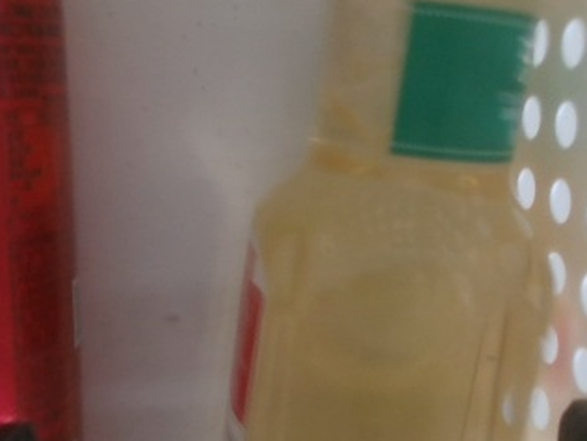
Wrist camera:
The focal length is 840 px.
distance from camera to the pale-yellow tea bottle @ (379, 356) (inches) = 6
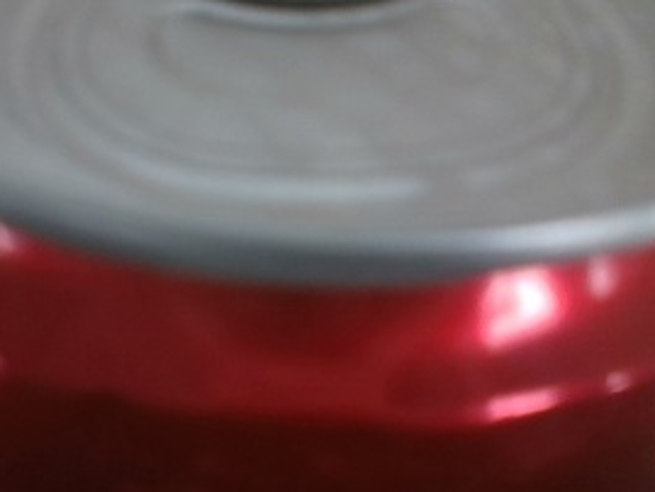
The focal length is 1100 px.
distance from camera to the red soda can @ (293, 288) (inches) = 7
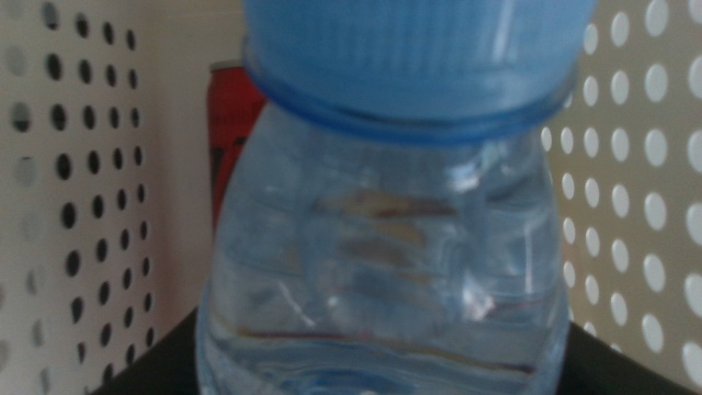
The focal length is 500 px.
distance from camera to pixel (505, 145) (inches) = 8
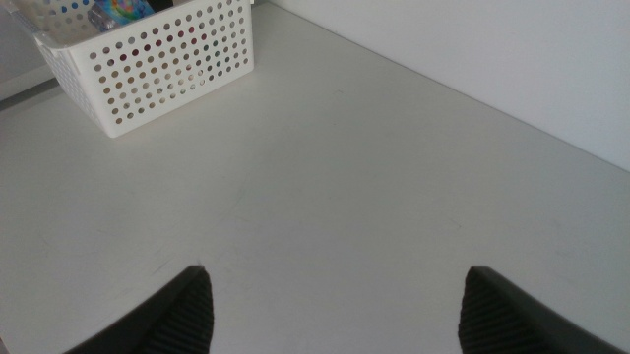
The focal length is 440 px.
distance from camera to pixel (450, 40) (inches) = 25
